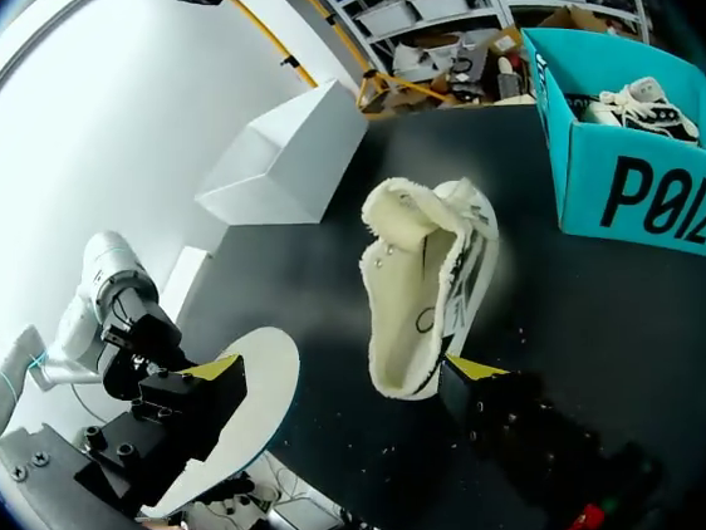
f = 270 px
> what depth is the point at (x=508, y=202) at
299 mm
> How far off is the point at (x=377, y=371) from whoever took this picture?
241 mm
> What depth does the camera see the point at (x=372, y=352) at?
249 mm
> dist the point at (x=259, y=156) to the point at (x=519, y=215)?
737 mm
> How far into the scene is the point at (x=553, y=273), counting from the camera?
231 mm
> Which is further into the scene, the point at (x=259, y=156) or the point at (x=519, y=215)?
The point at (x=259, y=156)
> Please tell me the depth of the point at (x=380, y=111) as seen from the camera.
1955 mm
